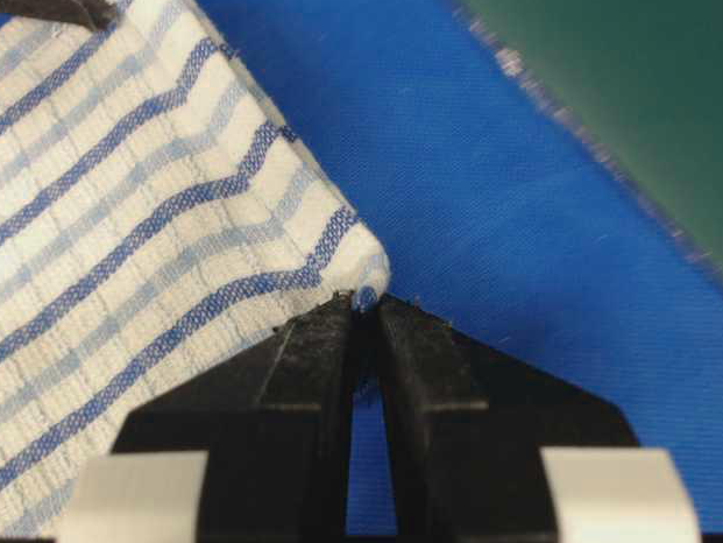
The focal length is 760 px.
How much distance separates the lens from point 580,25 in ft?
0.70

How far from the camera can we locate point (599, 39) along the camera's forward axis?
0.21m

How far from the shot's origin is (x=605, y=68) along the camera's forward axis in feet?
0.69

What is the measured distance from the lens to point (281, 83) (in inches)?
7.99

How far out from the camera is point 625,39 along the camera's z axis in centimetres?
21.2

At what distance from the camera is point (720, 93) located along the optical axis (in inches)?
8.18

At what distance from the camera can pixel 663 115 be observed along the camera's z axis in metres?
0.21

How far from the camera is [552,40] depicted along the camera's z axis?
212mm

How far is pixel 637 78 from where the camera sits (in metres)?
0.21
